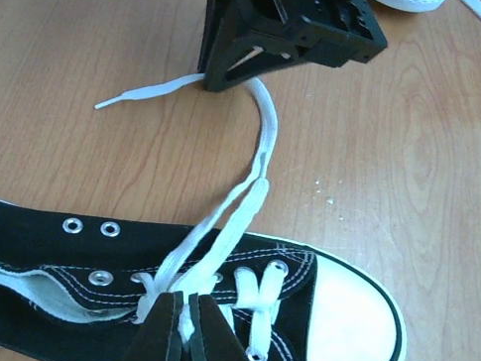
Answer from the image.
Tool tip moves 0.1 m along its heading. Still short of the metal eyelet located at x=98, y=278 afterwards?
nope
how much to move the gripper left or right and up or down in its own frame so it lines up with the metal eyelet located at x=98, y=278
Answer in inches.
Move the gripper 1.4 in left and 1.2 in down.
